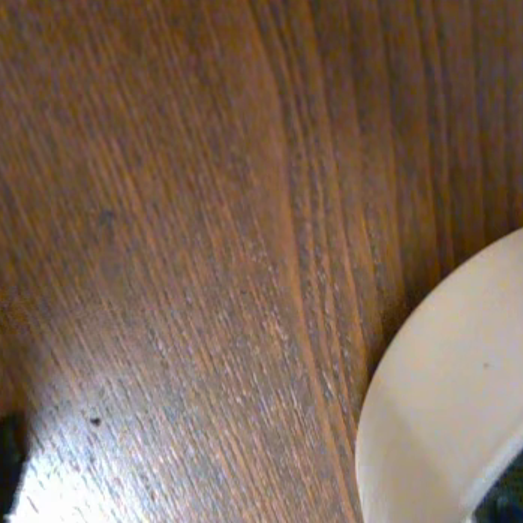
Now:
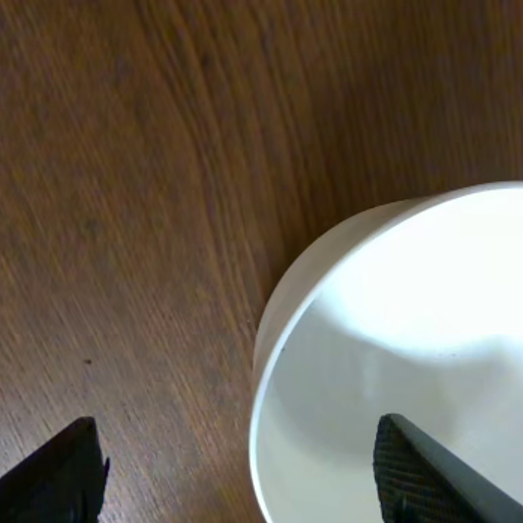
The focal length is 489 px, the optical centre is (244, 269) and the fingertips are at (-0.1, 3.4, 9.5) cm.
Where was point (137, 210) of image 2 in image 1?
[180, 196]
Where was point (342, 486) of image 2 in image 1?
out of view
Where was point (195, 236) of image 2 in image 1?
[269, 240]
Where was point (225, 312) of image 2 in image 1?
[303, 354]
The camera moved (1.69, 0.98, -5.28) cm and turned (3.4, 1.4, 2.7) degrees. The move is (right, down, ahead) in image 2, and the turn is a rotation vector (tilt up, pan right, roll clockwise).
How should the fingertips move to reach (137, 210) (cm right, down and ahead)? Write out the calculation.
Same point in image 1: (180, 196)
Lens distortion: small
With the camera's turn undone = (180, 196) rotated by (-3.4, -1.4, -2.7) degrees = (166, 229)
Shift in x = 166 − 137 = 29 px
Pixels from centre = 166 − 244 = -78 px
Depth = (focal length × move right − pixels from centre × move ahead) ÷ shift = (489 × 1.69 − (-78) × (-5.28)) ÷ 29 = (826.41 − 411.84) ÷ 29 = 414.57 ÷ 29 = 14.3 cm
Right of the camera = (x − centre x) × depth ÷ focal length = (137 − 244) × 14.3 ÷ 489 = -3.1 cm
Down from the camera = (y − centre y) × depth ÷ focal length = (210 − 269) × 14.3 ÷ 489 = -1.7 cm
From the fingertips = (right, down, depth) − fingertips = (-3.1, -1.7, 14.3) − (-0.1, 3.4, 9.5) = (-3.0, -5.1, 4.8) cm
Between the fingers? no
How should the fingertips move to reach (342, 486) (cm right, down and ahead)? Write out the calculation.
Same point in image 1: out of view, so can't triangulate
Depth ≈ 16.0 cm
Right of the camera = (x − centre x) × depth ÷ focal length = (342 − 244) × 16.0 ÷ 489 = 3.2 cm
Down from the camera = (y − centre y) × depth ÷ focal length = (486 − 269) × 16.0 ÷ 489 = 7.1 cm
From the fingertips = (right, down, depth) − fingertips = (3.2, 7.1, 16.0) − (-0.1, 3.4, 9.5) = (3.3, 3.7, 6.5) cm
Between the fingers? no
